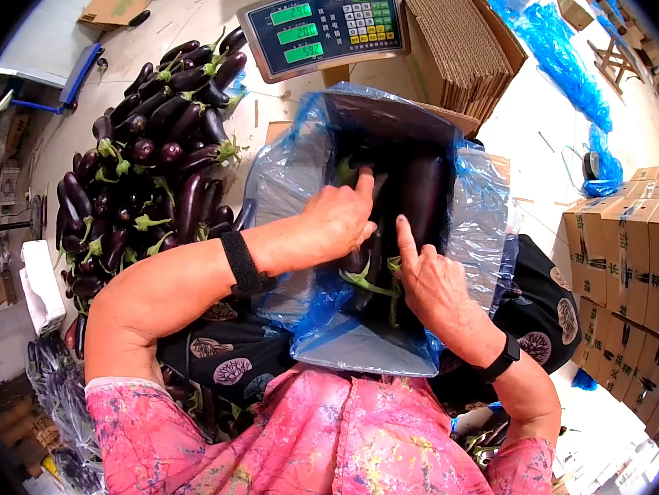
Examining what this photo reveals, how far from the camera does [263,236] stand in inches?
8.90

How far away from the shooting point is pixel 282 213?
1.110 ft

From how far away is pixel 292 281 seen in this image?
0.340m

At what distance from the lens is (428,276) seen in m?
0.269

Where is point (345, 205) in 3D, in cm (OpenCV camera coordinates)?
(1.7, -4.5, 27.4)

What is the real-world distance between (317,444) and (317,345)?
0.420ft

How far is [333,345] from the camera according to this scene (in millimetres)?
302

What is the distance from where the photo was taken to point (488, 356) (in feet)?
0.743

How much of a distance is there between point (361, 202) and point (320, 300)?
17.0 centimetres

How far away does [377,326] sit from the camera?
38.5 cm

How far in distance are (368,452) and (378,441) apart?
0.67 inches

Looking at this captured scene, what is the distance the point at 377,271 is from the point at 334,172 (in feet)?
0.535

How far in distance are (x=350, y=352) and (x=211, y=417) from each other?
0.740m

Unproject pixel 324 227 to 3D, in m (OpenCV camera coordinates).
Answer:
(-0.005, -0.020, 0.248)

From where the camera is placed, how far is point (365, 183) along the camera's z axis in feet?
1.003

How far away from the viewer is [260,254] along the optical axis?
0.697 feet

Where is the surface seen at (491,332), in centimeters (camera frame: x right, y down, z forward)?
(18.7, 9.7, 23.7)

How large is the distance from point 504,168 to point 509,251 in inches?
4.62
